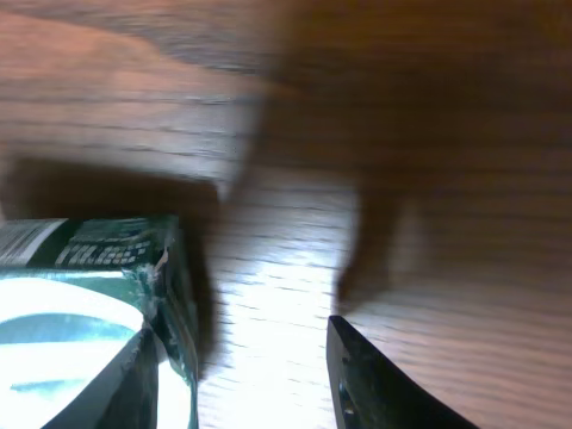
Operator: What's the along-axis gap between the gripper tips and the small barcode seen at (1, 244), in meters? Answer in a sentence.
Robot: Depth-wise, along the approach, the small barcode seen at (1, 244) lies in front of the fingers by 0.011 meters.
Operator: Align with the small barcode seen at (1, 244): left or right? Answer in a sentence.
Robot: From the hand's current position, the small barcode seen at (1, 244) is to the left.
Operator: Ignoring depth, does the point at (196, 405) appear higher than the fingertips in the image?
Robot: No.
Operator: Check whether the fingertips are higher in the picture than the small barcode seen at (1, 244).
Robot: No.
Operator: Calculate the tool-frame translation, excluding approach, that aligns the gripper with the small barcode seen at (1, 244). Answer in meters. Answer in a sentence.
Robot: To line the gripper up with the small barcode seen at (1, 244) in its own frame, it should move 0.057 meters left and 0.024 meters up.
